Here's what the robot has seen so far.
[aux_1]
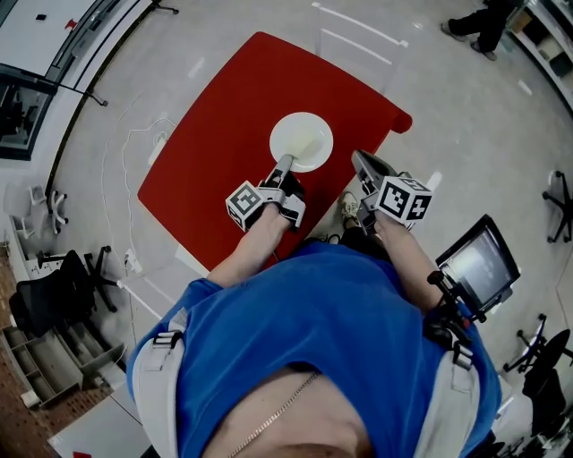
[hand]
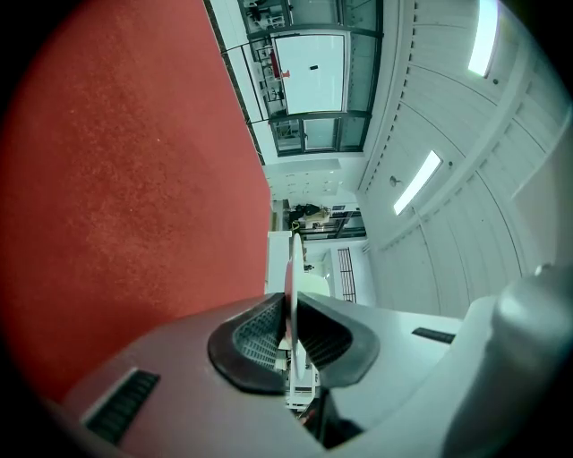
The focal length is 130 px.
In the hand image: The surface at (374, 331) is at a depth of 2 inches.
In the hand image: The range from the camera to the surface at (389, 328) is 2 inches.
